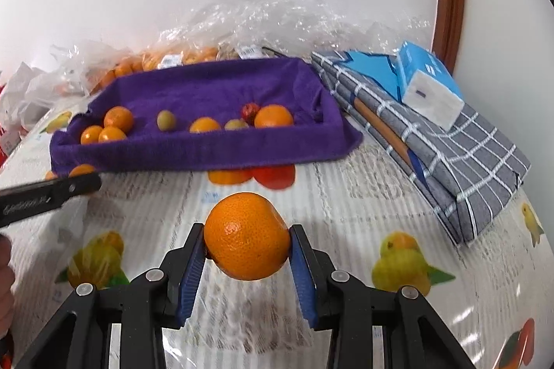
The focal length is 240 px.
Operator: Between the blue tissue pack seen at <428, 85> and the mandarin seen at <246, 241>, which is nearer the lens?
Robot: The mandarin.
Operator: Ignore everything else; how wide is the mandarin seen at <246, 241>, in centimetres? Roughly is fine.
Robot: 4 centimetres.
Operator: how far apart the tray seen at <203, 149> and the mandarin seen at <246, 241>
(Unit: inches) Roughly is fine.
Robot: 5 inches.
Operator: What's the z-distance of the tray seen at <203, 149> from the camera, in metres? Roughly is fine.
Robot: 0.22 metres.
